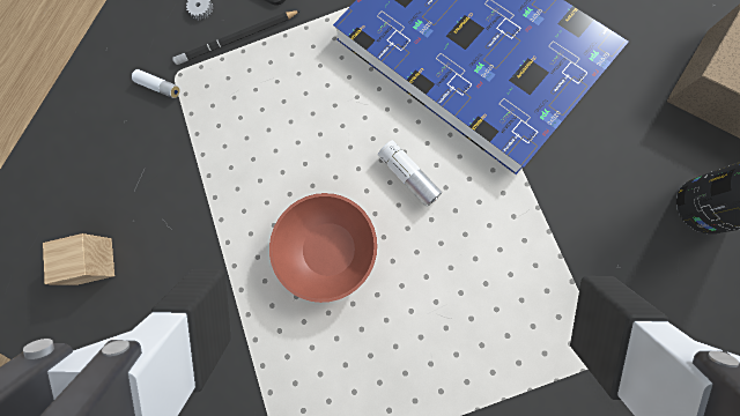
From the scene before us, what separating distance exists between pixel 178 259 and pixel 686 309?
474 millimetres

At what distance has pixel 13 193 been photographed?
43.0 cm

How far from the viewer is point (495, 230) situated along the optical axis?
383 mm

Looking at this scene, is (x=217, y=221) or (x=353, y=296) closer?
(x=353, y=296)

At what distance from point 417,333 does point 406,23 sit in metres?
0.302

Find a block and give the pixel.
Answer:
(78,259)

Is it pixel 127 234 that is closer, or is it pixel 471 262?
pixel 471 262

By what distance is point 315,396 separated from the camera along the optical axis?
366mm

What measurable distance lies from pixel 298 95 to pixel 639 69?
1.135 feet

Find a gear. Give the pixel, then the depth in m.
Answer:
[199,8], 0.447 m

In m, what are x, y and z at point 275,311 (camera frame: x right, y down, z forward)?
(-0.090, 0.099, 0.384)

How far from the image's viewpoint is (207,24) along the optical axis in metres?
0.452

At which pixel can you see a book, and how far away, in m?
(486, 64), 0.388 m

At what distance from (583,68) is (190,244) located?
16.43 inches

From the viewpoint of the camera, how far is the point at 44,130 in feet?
1.450

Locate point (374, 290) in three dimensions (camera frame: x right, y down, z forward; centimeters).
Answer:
(0.4, 7.8, 38.1)

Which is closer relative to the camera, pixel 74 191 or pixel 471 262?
pixel 471 262

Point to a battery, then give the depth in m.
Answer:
(409,173), 0.378 m

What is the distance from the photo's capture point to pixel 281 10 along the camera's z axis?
1.469ft

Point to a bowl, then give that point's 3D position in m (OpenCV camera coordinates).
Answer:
[323,247], at (-0.045, 0.038, 0.388)

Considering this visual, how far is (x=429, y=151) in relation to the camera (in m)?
0.403

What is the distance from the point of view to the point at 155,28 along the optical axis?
1.496ft
